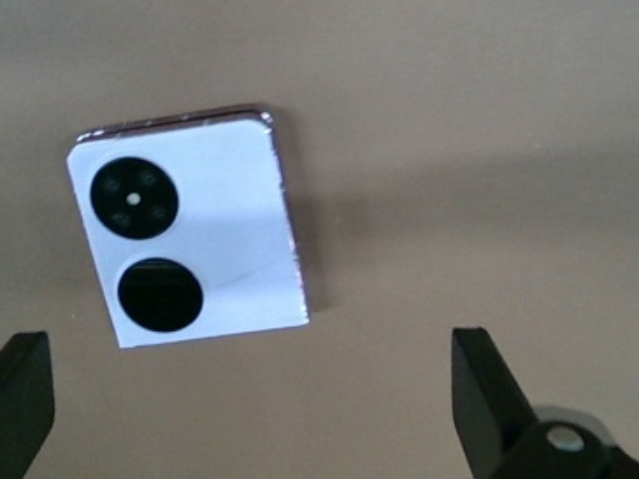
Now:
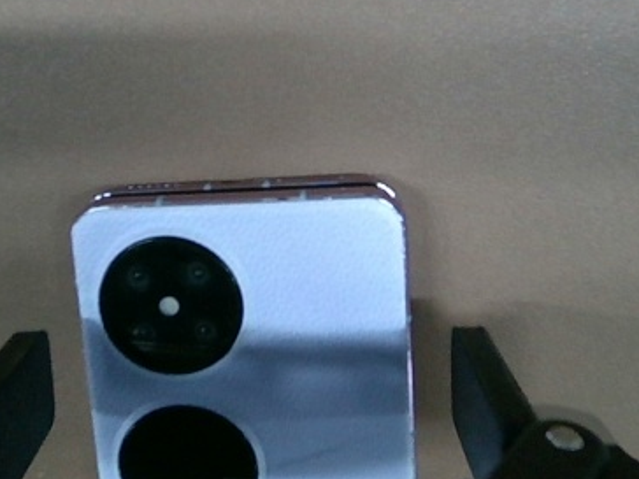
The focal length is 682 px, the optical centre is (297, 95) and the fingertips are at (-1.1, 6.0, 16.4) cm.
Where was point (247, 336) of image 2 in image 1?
[183, 213]
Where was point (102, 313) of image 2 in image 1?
[93, 207]
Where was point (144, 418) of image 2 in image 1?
[129, 267]
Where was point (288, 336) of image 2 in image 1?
[208, 210]
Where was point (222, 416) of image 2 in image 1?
[176, 262]
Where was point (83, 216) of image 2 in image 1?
[72, 150]
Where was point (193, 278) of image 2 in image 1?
[146, 180]
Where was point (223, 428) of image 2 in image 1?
[178, 269]
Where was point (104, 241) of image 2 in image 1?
[87, 164]
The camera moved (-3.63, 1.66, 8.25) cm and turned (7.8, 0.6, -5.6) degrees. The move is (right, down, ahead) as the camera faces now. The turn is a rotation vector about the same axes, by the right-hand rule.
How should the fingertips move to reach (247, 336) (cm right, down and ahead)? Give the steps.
Match in image 1: (183, 213)
Lens distortion: small
Without the rotation = (183, 213) rotated by (-7.8, -0.6, 5.6) degrees = (156, 299)
Shift in x = 156 - 247 = -91 px
Pixels from centre = 156 - 297 = -141 px
Depth = (focal length * move right - pixels from centre * move ahead) / shift = (682 * (-3.63) - (-141) * 8.25) / (-91) = (-2475.66 - (-1163.25)) / (-91) = -1312.41 / (-91) = 14.4 cm
Right of the camera = (x - centre x) * depth / focal length = (247 - 297) * 14.4 / 682 = -1.1 cm
Down from the camera = (y - centre y) * depth / focal length = (336 - 95) * 14.4 / 682 = 5.1 cm
Offset = (right, down, depth) - fingertips = (-1.1, 5.1, 14.4) - (-1.1, 6.0, 16.4) = (0.0, -0.9, -2.0) cm
Between the fingers? maybe
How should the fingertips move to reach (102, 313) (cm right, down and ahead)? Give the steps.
Match in image 1: (93, 207)
Lens distortion: small
Without the rotation = (93, 207) rotated by (-7.8, -0.6, 5.6) degrees = (64, 284)
Shift in x = 64 - 102 = -38 px
Pixels from centre = 64 - 297 = -233 px
Depth = (focal length * move right - pixels from centre * move ahead) / shift = (682 * (-3.63) - (-233) * 8.25) / (-38) = (-2475.66 - (-1922.25)) / (-38) = -553.41 / (-38) = 14.6 cm
Right of the camera = (x - centre x) * depth / focal length = (102 - 297) * 14.6 / 682 = -4.2 cm
Down from the camera = (y - centre y) * depth / focal length = (313 - 95) * 14.6 / 682 = 4.7 cm
Offset = (right, down, depth) - fingertips = (-4.2, 4.7, 14.6) - (-1.1, 6.0, 16.4) = (-3.1, -1.3, -1.8) cm
Between the fingers? maybe
